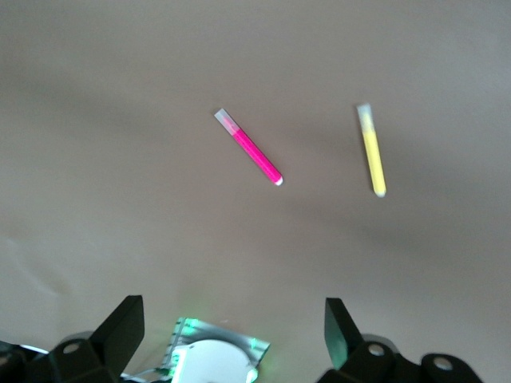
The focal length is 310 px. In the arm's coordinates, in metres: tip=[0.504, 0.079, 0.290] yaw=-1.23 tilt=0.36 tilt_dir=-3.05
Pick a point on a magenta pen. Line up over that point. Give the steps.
Magenta pen: pixel (222, 116)
Where the gripper would land: (267, 140)
Offset right in the image ≈ -0.059 m
Offset up in the image ≈ 0.033 m
Image right, in the arm's axes = (cos(yaw), sin(yaw)) = (cos(-1.23), sin(-1.23)) = (0.334, -0.942)
Image up, in the arm's axes = (-sin(yaw), cos(yaw)) = (0.942, 0.334)
Move = offset right × image right + offset up × image up = -0.059 × (0.334, -0.942) + 0.033 × (0.942, 0.334) = (0.011, 0.067) m
New position = tip + move = (0.504, 0.079) + (0.011, 0.067) = (0.515, 0.146) m
Distance to move = √(0.011² + 0.067²) = 0.068 m
Lined up before moving (within 0.02 m)? 0.068 ≥ 0.02, so no
